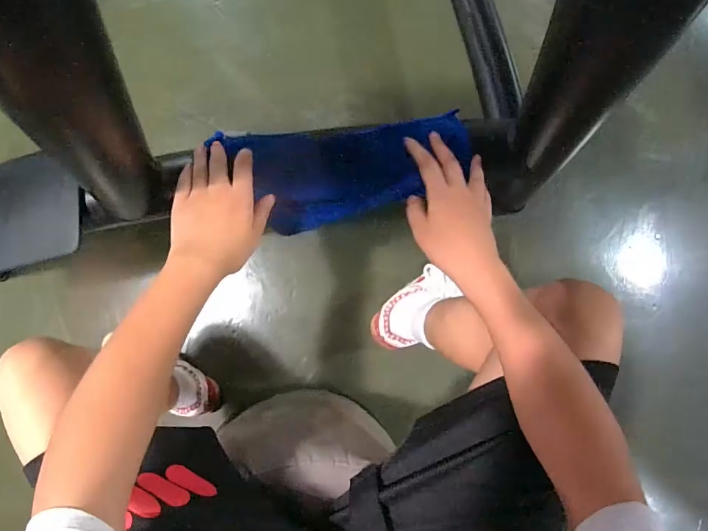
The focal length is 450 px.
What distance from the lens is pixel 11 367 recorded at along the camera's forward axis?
0.322 metres

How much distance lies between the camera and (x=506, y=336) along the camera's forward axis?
0.350m

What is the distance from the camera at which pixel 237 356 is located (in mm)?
766

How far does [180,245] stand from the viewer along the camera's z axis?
13.80 inches

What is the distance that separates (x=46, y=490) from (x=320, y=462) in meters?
0.283

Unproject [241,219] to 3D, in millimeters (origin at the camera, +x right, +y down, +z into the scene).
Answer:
(-98, -41, 386)

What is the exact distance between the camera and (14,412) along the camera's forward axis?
31.0 cm

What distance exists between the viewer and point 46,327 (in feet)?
2.409

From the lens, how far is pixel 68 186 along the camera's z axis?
0.416 meters

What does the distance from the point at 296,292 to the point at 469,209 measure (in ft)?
1.424

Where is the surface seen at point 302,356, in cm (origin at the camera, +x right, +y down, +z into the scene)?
(-8.9, 15.8, 77.8)

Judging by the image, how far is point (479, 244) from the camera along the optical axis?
39.6 cm

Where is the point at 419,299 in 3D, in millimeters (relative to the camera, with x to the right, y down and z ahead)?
(98, 50, 676)

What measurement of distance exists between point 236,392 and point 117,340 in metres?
0.519

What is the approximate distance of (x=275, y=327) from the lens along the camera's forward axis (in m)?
0.775
